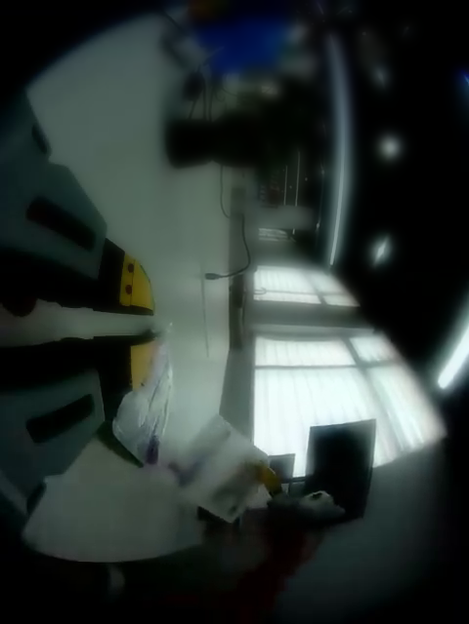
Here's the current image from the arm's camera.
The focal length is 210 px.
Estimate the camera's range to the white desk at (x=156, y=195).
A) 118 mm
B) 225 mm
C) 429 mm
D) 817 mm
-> B)
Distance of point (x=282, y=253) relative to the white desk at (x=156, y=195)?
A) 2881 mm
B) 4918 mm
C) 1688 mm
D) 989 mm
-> B)
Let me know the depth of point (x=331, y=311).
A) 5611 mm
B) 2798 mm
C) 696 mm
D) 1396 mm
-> B)
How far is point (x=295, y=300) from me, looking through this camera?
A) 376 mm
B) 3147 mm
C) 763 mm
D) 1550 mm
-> B)
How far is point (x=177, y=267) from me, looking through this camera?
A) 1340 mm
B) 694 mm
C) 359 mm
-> C)
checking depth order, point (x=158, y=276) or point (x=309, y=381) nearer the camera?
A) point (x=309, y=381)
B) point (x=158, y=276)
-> B)
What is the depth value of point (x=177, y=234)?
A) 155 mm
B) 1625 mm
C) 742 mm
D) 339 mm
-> D)
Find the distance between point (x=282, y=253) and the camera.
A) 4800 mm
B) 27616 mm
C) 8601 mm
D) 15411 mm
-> A)
